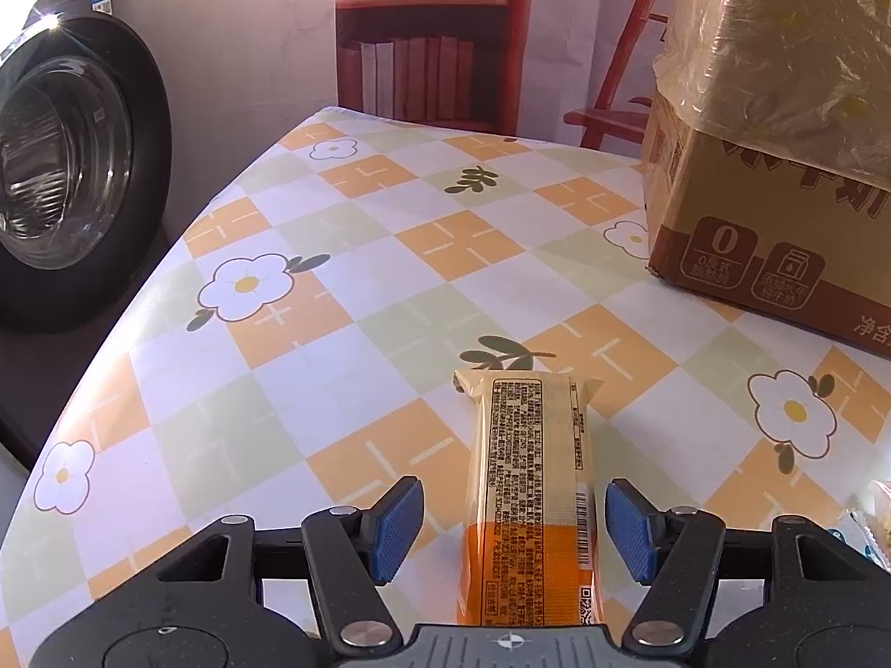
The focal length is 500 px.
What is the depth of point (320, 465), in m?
0.177
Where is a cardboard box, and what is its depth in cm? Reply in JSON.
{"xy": [846, 189], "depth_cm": 19.5}
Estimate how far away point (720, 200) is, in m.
0.223
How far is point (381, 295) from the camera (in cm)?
24.1
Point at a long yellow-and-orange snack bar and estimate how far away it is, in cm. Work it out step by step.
Location: (531, 493)
Edge pixels: (467, 498), (593, 497)
Size in the image = sqrt((593 - 467)^2 + (498 - 497)^2) = 126 px
Physical size: about 3.7 cm
Distance from the camera = focal length * physical size / size in the image = 500 * 3.7 / 126 = 14.7 cm
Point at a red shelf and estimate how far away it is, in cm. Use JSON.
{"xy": [422, 23], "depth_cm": 42.5}
